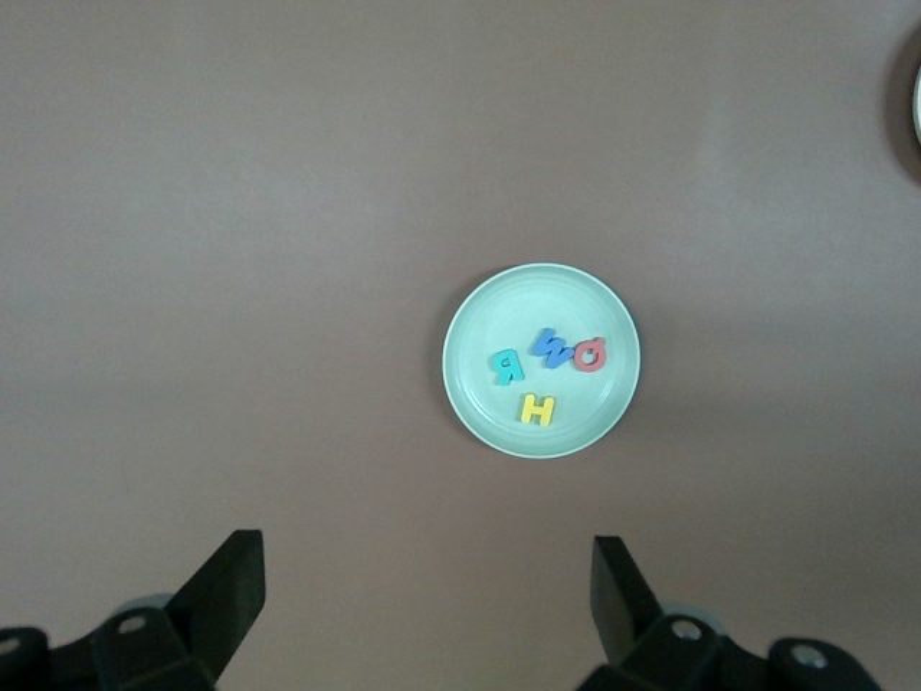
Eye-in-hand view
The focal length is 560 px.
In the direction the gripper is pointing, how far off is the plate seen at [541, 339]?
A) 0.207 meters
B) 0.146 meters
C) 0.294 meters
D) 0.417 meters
D
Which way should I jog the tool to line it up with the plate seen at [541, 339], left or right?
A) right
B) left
A
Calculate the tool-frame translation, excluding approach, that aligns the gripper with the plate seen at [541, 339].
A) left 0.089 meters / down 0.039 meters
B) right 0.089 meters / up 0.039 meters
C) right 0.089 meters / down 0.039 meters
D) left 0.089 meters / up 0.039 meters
B
